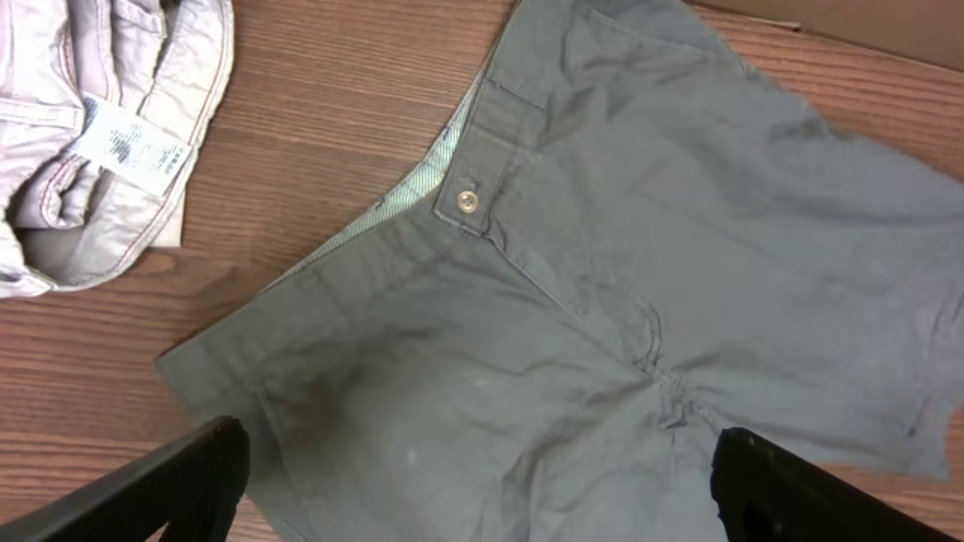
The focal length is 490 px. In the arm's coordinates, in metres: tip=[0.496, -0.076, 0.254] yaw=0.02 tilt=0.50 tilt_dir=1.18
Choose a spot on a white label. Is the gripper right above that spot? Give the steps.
White label: pixel (122, 142)
Going straight down, the gripper lands at: (404, 320)
Error right in the image ≈ -0.168 m
Error up in the image ≈ 0.110 m
Image right, in the arm's axes = (cos(yaw), sin(yaw)) = (cos(0.02), sin(0.02)) = (1.000, 0.020)
Image up, in the arm's axes = (-sin(yaw), cos(yaw)) = (-0.020, 1.000)
Move = error right · image right + error up · image up = -0.168 · (1.000, 0.020) + 0.110 · (-0.020, 1.000) = (-0.170, 0.107) m
New position = tip + move = (0.496, -0.076) + (-0.170, 0.107) = (0.326, 0.031) m
Distance to move = √((-0.170)² + 0.107²) = 0.201 m
Lined up (within 0.02 m)? 0.201 ≥ 0.02, so no
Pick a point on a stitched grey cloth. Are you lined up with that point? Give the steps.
Stitched grey cloth: pixel (665, 276)
Going straight down, the gripper lands at: (404, 320)
Error right in the image ≈ 0.203 m
Error up in the image ≈ 0.033 m
Image right, in the arm's axes = (cos(yaw), sin(yaw)) = (cos(0.02), sin(0.02)) = (1.000, 0.020)
Image up, in the arm's axes = (-sin(yaw), cos(yaw)) = (-0.020, 1.000)
Move = error right · image right + error up · image up = 0.203 · (1.000, 0.020) + 0.033 · (-0.020, 1.000) = (0.202, 0.037) m
New position = tip + move = (0.496, -0.076) + (0.202, 0.037) = (0.698, -0.039) m
Distance to move = √(0.202² + 0.037²) = 0.205 m
Lined up (within 0.02 m)? 0.205 ≥ 0.02, so no
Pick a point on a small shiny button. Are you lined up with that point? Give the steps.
Small shiny button: pixel (467, 197)
Going straight down, the gripper lands at: (404, 320)
Error right in the image ≈ 0.045 m
Error up in the image ≈ 0.089 m
Image right, in the arm's axes = (cos(yaw), sin(yaw)) = (cos(0.02), sin(0.02)) = (1.000, 0.020)
Image up, in the arm's axes = (-sin(yaw), cos(yaw)) = (-0.020, 1.000)
Move = error right · image right + error up · image up = 0.045 · (1.000, 0.020) + 0.089 · (-0.020, 1.000) = (0.043, 0.090) m
New position = tip + move = (0.496, -0.076) + (0.043, 0.090) = (0.539, 0.014) m
Distance to move = √(0.043² + 0.090²) = 0.100 m
Lined up (within 0.02 m)? 0.100 ≥ 0.02, so no
